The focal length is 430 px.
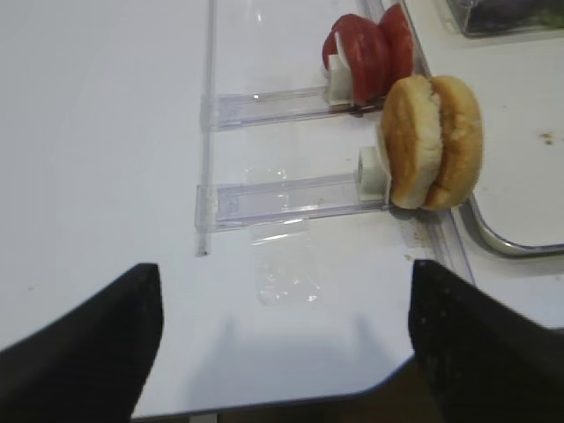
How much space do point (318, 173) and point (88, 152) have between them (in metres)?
0.206

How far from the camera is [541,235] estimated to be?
30.1 cm

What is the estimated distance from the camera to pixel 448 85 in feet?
0.867

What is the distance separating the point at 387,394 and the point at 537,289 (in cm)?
12.0

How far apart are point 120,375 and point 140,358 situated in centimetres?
1.1

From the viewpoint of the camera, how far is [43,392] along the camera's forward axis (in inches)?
2.52

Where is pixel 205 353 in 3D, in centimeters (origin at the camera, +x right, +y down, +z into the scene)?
(-5.0, 10.5, 28.0)

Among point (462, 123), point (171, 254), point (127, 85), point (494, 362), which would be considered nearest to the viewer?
point (494, 362)

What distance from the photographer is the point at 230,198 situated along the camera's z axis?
0.344 metres

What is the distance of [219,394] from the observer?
26.6 centimetres

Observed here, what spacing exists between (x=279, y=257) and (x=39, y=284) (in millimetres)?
177

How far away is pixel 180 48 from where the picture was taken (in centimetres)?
45.5

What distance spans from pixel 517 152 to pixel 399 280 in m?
0.145

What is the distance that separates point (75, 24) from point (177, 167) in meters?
0.262

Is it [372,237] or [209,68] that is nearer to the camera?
[372,237]

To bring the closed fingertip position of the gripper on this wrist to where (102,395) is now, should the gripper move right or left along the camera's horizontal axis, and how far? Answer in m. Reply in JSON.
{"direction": "left", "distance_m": 0.036}

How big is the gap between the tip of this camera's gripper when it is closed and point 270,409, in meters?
0.175

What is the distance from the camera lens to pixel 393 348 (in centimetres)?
27.1

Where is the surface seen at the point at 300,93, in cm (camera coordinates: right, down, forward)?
(1.7, -9.1, 40.1)

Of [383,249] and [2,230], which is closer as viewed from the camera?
[383,249]

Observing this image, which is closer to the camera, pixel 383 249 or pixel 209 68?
pixel 383 249

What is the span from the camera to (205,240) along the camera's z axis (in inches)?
12.82

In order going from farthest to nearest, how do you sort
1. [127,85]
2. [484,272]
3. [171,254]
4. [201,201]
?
1. [127,85]
2. [201,201]
3. [171,254]
4. [484,272]

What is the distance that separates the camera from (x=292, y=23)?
0.461 meters

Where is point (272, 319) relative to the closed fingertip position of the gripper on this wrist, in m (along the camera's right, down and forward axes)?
(-0.008, 0.058, 0.167)

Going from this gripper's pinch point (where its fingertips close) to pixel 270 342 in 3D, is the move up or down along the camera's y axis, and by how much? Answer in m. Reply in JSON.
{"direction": "down", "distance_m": 0.070}

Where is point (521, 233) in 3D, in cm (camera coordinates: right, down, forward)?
(16.6, 2.9, 30.3)
